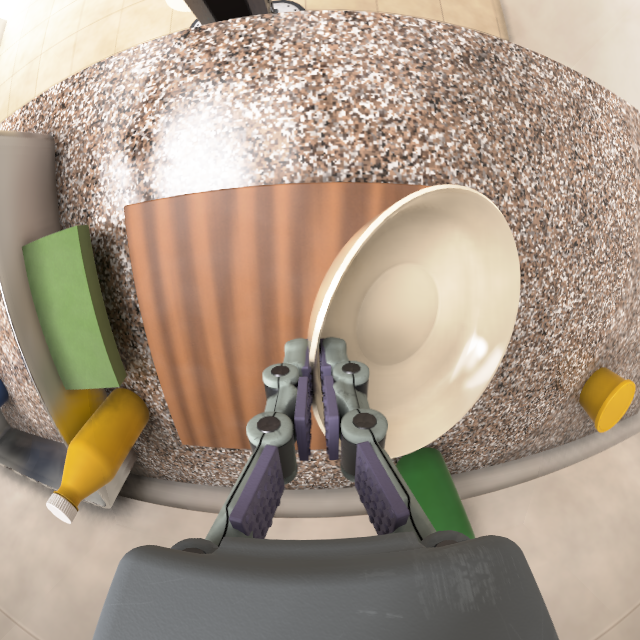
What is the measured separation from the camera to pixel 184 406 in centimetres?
34.4

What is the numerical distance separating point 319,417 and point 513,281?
0.17m

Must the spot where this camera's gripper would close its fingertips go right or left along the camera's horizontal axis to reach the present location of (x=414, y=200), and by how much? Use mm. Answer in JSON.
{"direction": "right", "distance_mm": 45}

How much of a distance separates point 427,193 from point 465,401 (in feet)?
0.56

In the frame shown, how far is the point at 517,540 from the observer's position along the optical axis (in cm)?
27.1

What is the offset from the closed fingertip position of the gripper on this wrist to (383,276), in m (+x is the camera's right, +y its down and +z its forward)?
(0.042, -0.053, 0.049)

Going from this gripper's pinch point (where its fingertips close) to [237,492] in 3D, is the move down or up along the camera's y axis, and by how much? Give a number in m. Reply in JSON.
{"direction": "down", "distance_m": 0.018}

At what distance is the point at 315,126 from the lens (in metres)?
0.24

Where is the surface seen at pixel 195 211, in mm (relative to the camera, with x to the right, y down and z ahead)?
(-118, -103, 256)

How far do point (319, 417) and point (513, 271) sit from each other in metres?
0.17

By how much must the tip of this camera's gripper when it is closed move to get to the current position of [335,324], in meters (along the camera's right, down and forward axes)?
(0.011, -0.023, 0.037)

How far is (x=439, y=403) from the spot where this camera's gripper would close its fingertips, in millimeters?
138

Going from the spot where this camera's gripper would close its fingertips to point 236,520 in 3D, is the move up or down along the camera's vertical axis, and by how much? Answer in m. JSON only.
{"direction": "down", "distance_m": 0.022}

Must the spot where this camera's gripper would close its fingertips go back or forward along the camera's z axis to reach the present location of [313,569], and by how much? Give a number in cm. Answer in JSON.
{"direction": "back", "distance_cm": 10.0}

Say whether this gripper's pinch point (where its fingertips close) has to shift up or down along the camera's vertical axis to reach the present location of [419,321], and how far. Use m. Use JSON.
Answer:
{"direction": "up", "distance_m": 0.025}

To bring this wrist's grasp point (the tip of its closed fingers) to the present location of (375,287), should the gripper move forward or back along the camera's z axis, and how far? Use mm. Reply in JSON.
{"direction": "forward", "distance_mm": 49}

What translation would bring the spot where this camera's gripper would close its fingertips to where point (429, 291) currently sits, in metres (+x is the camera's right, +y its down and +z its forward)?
(0.082, -0.047, 0.073)

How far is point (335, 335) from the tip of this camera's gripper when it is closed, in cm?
4.5

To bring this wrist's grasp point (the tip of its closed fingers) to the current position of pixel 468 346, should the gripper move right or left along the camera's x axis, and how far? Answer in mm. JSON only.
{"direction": "right", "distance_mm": 126}

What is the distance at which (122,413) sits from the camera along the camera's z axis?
0.31 m
